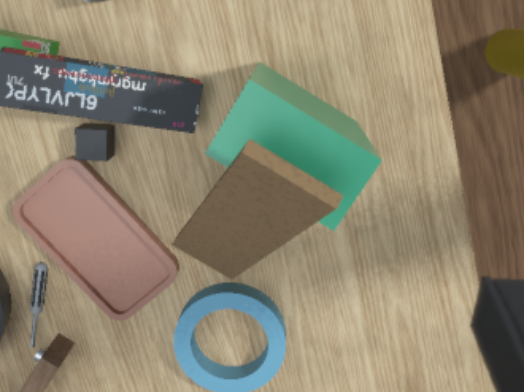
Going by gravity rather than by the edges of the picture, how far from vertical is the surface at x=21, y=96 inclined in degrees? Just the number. 71
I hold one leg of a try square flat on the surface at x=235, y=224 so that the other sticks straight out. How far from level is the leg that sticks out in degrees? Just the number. 39
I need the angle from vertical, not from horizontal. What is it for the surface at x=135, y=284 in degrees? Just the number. 90
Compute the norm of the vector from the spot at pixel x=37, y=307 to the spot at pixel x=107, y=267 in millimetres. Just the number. 83
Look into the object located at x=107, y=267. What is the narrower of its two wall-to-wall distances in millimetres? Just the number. 76
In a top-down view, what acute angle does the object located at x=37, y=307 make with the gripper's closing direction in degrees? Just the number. 80
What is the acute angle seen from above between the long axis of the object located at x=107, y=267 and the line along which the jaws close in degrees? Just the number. 48
